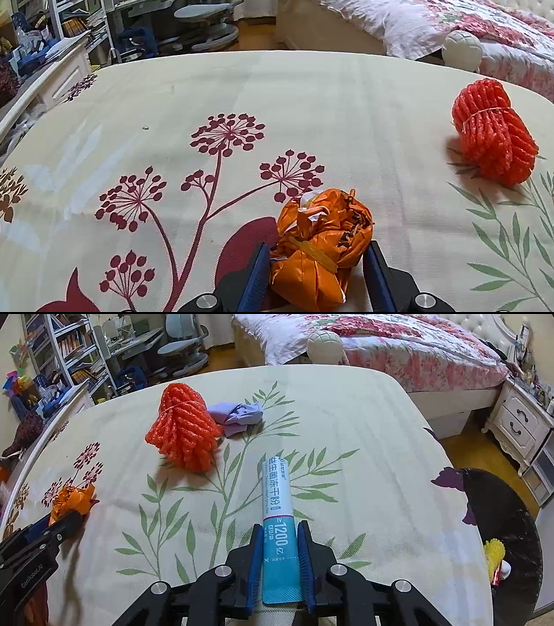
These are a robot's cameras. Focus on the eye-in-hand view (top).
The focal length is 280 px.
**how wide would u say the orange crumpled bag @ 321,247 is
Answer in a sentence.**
It's about 38 mm across.

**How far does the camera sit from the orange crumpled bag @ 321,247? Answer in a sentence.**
Its depth is about 104 mm.

